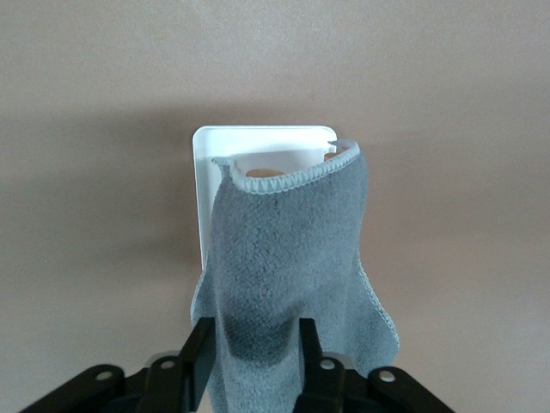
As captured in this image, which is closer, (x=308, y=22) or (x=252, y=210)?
(x=252, y=210)

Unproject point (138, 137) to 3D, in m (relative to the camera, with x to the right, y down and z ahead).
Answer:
(-0.096, -0.050, 0.228)

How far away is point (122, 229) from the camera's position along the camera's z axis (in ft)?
0.822

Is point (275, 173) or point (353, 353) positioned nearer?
point (353, 353)

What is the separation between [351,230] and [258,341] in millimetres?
66

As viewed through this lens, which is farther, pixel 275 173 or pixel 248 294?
pixel 275 173

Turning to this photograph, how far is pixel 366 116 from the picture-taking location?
253 mm

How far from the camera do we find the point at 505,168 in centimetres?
29.3

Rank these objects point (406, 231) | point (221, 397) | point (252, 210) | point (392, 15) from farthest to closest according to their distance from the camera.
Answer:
point (406, 231)
point (392, 15)
point (221, 397)
point (252, 210)

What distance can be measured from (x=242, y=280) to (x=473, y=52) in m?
0.247

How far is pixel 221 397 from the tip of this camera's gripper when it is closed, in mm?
43

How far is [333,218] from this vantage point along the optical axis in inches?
5.60

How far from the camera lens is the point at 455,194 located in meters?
0.293

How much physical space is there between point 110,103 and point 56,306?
0.553 feet

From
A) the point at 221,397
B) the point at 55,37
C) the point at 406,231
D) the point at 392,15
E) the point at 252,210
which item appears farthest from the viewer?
the point at 406,231

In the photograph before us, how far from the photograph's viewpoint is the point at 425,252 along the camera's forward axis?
31.1cm

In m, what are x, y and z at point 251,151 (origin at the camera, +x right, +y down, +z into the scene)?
(-0.019, -0.043, 0.243)

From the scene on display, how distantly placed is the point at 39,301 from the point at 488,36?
1.311 ft

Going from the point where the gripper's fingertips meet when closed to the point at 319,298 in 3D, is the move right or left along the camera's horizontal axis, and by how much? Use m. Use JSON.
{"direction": "right", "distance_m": 0.030}

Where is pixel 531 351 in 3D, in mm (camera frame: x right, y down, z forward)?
(305, 169, 397)

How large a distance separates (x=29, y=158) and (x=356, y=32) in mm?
238

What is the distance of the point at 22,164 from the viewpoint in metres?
0.222

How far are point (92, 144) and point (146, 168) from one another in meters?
0.038

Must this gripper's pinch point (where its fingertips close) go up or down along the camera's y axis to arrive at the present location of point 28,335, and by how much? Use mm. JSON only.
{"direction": "down", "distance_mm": 40}

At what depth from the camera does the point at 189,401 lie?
0.121 metres

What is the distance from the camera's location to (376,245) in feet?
0.978

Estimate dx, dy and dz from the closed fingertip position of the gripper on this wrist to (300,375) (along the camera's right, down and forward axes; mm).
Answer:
(21, 14, -12)
